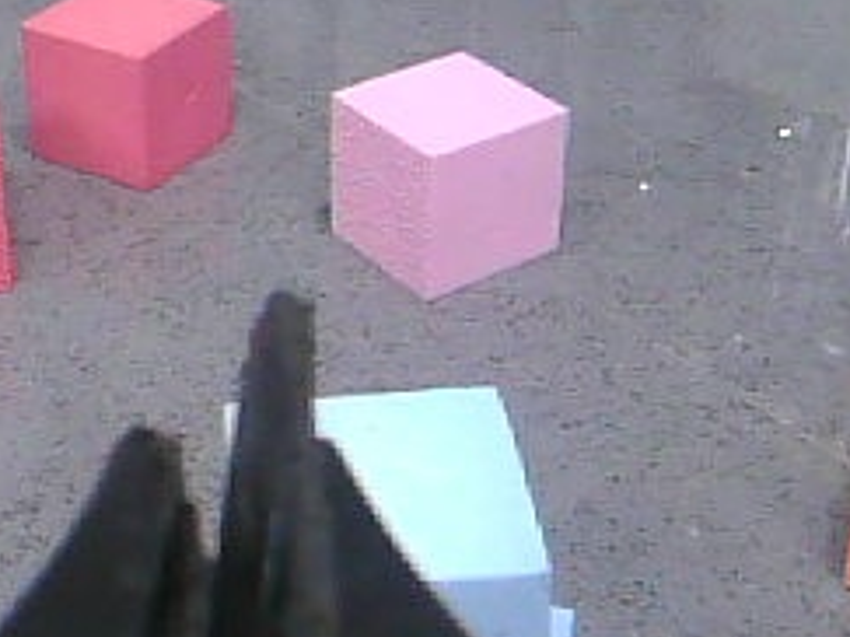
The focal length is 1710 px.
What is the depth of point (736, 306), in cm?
60.7
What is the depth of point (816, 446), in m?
0.536
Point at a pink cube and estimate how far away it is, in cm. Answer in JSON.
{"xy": [445, 148], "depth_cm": 58.5}
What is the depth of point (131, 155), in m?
0.682
